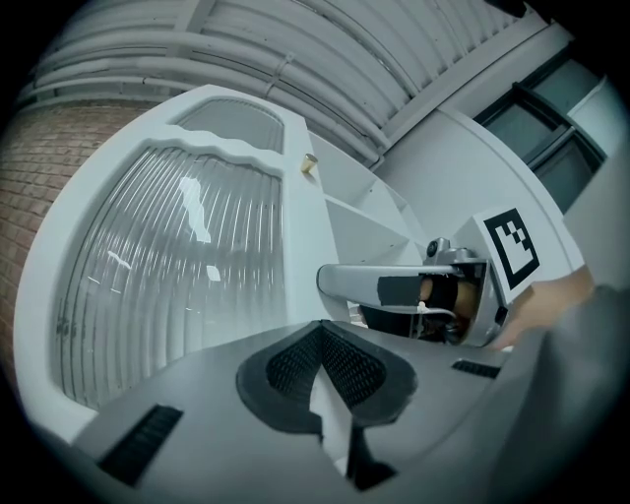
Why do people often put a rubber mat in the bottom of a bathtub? It gives their feet some grip so they are less likely to slip on the wet surface.
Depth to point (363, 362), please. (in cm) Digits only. 6.4
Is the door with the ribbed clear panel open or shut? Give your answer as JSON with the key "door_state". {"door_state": "open"}
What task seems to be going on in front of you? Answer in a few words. Opening or closing a cabinet door
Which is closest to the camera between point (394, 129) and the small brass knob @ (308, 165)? small brass knob @ (308, 165)
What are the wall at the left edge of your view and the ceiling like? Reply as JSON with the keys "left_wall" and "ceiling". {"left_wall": "brick", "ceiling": "white, ridged panels with pipes"}
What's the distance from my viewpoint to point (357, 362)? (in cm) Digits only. 6.7
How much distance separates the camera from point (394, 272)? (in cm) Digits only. 9.0
